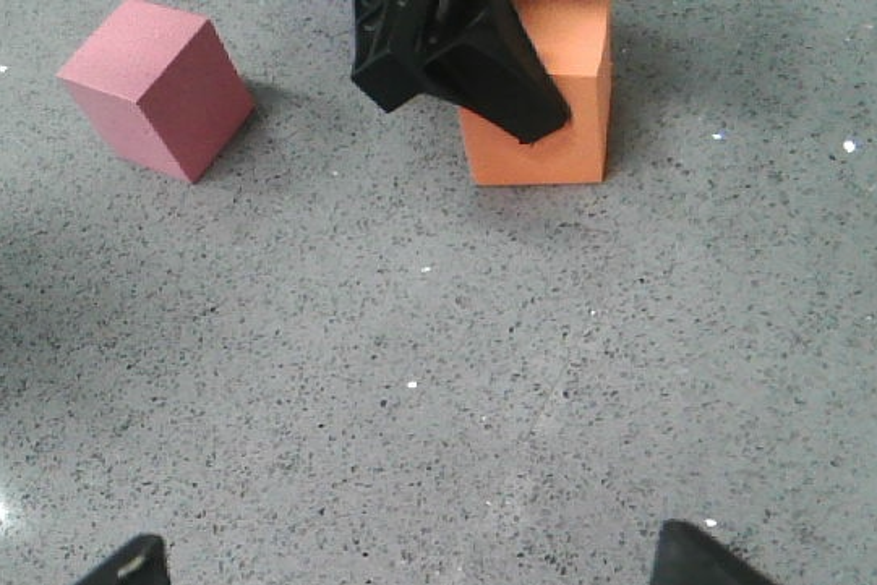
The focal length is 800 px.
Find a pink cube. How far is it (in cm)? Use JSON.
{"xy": [156, 81], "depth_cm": 38.1}
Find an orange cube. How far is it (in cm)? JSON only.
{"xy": [569, 31], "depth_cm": 32.3}
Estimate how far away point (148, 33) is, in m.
0.398
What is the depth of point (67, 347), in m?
0.392
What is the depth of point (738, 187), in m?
0.347
